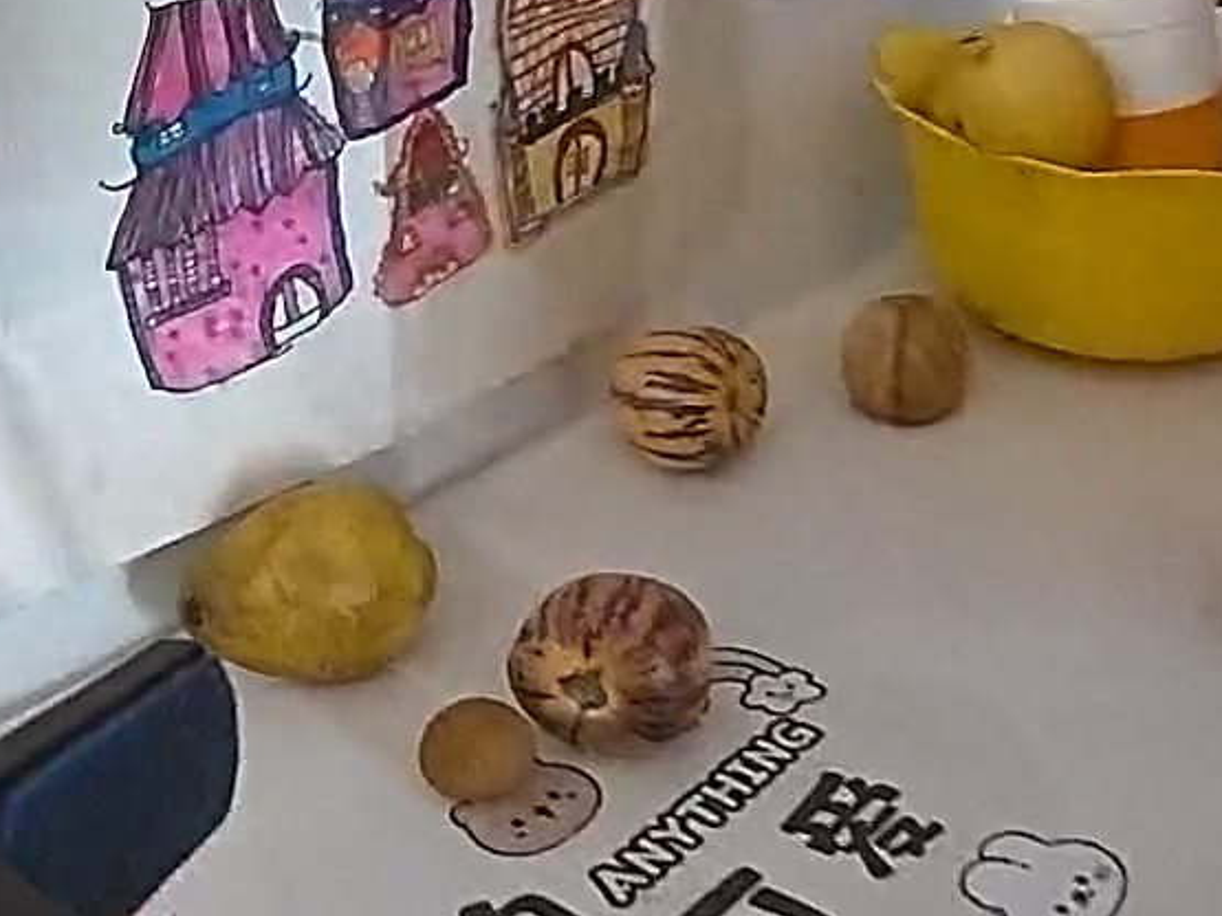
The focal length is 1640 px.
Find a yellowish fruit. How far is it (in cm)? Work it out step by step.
Pixel: (318, 586)
Edge pixels: (310, 485), (310, 681)
Apparent span = 681 - 485 = 196 px
Actual span ~ 5.4 cm
Depth = focal length * actual span / apparent span = 1640 * 5.4 / 196 = 45.2 cm
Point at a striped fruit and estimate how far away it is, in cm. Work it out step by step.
Pixel: (685, 388)
Edge pixels: (613, 399), (767, 399)
Apparent span = 767 - 613 = 154 px
Actual span ~ 5.2 cm
Depth = focal length * actual span / apparent span = 1640 * 5.2 / 154 = 55.4 cm
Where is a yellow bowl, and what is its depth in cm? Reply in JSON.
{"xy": [1113, 269], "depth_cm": 59.7}
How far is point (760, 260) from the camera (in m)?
0.668
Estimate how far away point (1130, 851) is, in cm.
39.4
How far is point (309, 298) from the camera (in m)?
0.470
